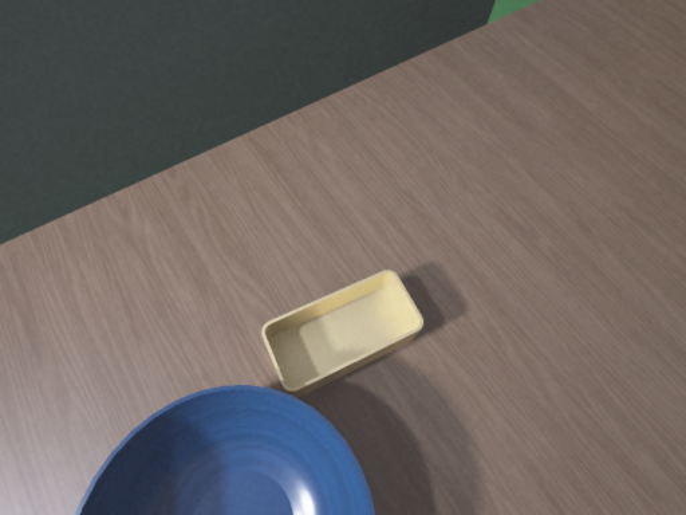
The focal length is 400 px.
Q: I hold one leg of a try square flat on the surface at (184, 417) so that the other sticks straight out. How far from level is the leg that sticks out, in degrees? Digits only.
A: 22
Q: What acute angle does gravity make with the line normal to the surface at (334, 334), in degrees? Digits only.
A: 0
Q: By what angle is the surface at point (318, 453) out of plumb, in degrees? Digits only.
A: 36
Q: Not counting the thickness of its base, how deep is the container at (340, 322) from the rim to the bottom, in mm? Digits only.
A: 35
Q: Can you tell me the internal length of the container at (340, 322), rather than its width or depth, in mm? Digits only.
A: 121
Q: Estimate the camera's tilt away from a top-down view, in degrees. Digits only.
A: 26
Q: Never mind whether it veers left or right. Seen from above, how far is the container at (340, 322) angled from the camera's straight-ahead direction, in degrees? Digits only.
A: 59
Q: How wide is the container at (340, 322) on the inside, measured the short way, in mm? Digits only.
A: 55
